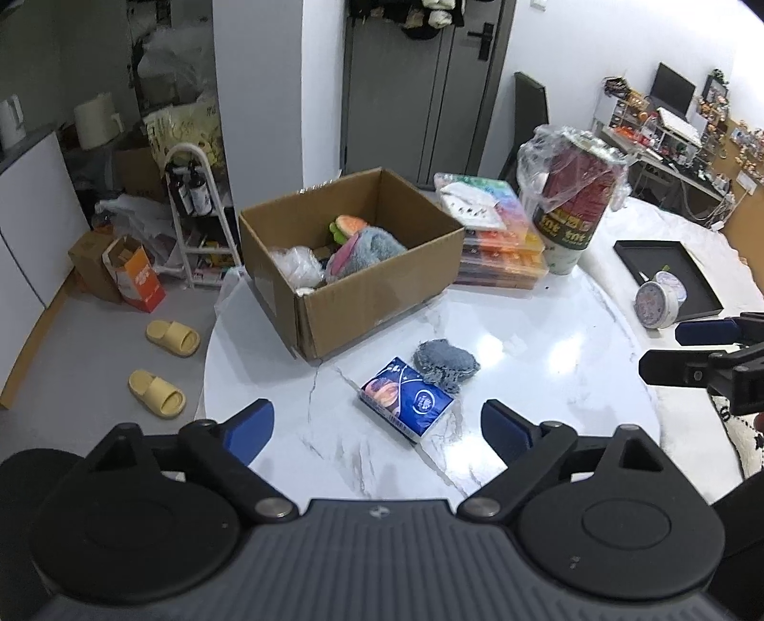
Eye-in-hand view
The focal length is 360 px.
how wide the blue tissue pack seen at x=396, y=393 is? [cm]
7.1 centimetres.
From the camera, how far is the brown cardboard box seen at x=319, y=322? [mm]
309 millimetres.
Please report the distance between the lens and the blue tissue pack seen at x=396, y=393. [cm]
32.1 centimetres.
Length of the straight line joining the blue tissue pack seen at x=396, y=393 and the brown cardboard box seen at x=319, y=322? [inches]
3.7 inches.
